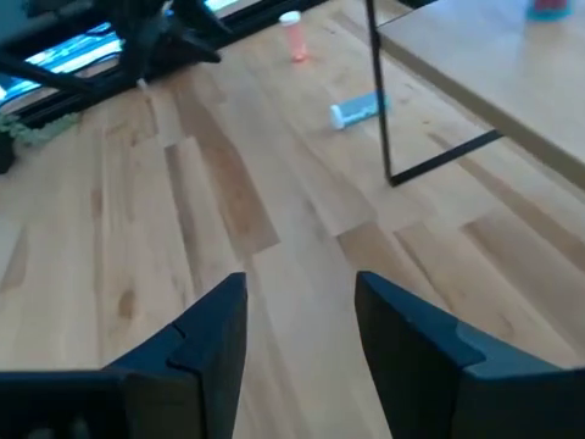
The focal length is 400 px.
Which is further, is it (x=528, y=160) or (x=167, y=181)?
(x=167, y=181)

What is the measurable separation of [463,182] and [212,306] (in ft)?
1.074

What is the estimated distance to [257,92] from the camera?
1.789ft

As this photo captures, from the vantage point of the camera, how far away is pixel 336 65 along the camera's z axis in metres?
0.538

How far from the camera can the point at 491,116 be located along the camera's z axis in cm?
19.5

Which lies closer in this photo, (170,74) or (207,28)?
(207,28)

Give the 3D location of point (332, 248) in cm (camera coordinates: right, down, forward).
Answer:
(3.4, 2.5, 34.4)

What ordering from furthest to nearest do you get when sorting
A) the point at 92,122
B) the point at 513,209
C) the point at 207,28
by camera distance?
1. the point at 92,122
2. the point at 207,28
3. the point at 513,209

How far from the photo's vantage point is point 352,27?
1.962 feet

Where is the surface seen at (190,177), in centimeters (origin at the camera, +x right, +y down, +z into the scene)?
(-11.9, -4.9, 45.6)

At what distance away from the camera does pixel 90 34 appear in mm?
890

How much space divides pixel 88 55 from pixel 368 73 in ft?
2.059

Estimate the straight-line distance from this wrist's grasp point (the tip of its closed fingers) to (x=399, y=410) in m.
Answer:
0.039

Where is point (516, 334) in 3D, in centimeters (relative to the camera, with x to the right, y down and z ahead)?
(14.6, 7.5, 26.5)

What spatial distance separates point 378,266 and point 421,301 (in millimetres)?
240

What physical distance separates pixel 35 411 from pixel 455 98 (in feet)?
0.752

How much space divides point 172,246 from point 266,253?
10.2 centimetres

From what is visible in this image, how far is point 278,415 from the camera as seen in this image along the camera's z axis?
0.264 m

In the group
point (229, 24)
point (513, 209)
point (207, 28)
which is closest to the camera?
point (513, 209)

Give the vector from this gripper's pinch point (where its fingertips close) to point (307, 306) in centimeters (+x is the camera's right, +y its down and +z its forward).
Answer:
(0.7, 5.0, 20.3)

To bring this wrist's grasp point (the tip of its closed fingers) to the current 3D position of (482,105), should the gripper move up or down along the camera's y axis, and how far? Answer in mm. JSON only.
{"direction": "up", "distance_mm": 75}

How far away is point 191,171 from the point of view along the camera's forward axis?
1.516ft

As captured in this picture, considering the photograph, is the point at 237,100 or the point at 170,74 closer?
the point at 237,100

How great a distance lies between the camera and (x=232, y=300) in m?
0.085

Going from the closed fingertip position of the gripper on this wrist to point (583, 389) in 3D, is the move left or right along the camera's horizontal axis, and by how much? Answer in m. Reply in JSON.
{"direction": "right", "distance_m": 0.024}

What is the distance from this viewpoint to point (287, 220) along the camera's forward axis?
377 millimetres

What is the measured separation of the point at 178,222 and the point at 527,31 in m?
0.330
